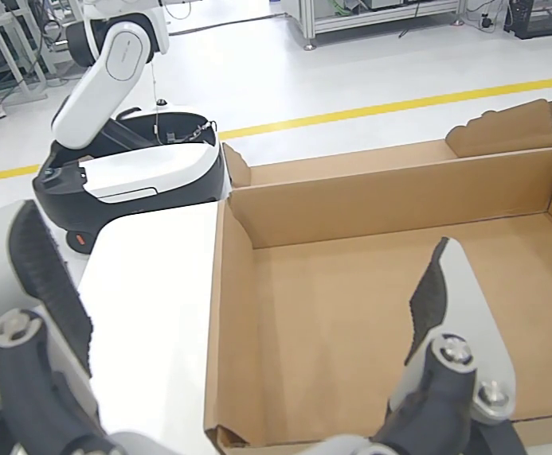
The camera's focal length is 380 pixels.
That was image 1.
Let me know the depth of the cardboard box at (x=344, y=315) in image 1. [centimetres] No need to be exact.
Around 32 cm.
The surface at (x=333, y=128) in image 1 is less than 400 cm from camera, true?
Yes.
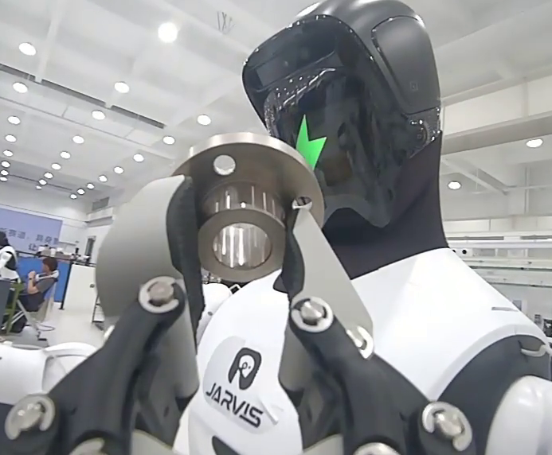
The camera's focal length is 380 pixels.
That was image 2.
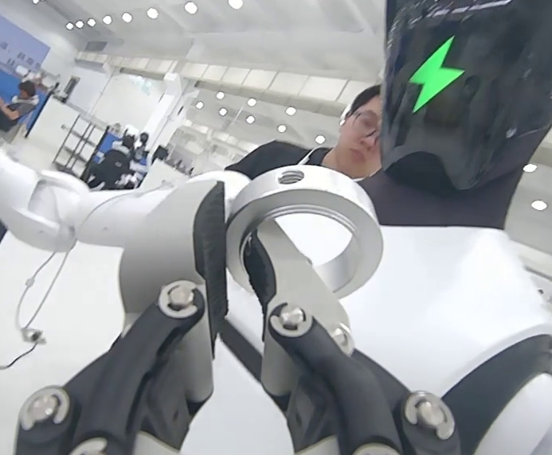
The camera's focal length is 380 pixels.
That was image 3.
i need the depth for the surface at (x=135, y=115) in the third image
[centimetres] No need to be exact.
Around 736 cm.
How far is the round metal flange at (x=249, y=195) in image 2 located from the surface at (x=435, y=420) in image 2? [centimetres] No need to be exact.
Around 7 cm.
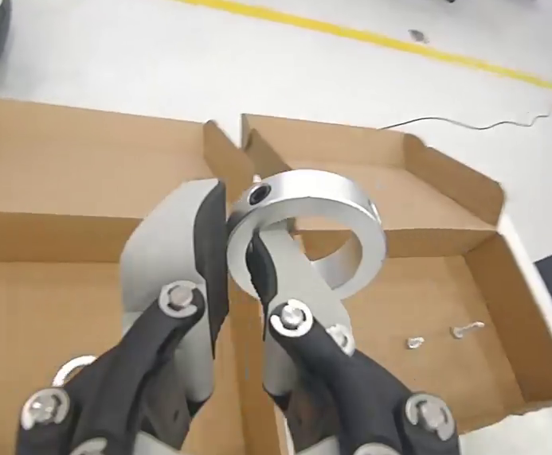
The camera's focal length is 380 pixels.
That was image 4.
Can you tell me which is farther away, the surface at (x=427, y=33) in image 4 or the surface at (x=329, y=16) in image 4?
The surface at (x=427, y=33) in image 4.
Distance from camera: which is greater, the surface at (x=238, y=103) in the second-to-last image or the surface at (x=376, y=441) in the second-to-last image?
The surface at (x=238, y=103) in the second-to-last image.
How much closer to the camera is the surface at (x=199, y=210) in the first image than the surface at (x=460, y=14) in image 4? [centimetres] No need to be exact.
248 cm.
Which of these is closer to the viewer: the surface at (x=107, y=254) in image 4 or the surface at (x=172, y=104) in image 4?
The surface at (x=107, y=254) in image 4.
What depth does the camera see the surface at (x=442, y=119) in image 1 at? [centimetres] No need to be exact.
Around 195 cm.
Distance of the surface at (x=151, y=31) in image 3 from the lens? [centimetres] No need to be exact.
Around 805 cm.
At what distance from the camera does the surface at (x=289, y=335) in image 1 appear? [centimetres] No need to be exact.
Around 31 cm.
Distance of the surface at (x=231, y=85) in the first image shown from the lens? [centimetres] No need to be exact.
Around 255 cm.
